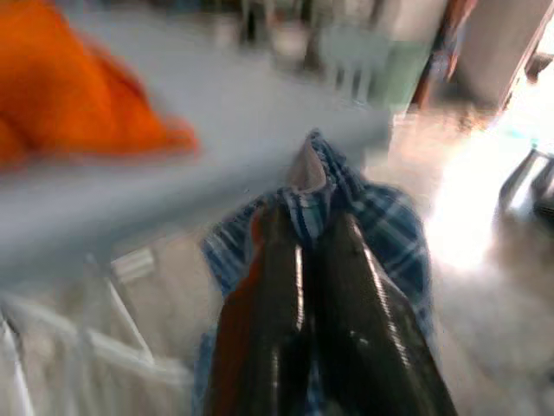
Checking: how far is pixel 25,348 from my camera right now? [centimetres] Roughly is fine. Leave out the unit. 90
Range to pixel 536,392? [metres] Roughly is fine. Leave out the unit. 0.91
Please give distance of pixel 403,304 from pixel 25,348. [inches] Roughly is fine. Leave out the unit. 44
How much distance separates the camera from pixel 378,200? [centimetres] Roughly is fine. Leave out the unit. 11
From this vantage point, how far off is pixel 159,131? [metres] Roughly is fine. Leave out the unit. 0.31
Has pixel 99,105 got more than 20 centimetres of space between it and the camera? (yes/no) Yes.
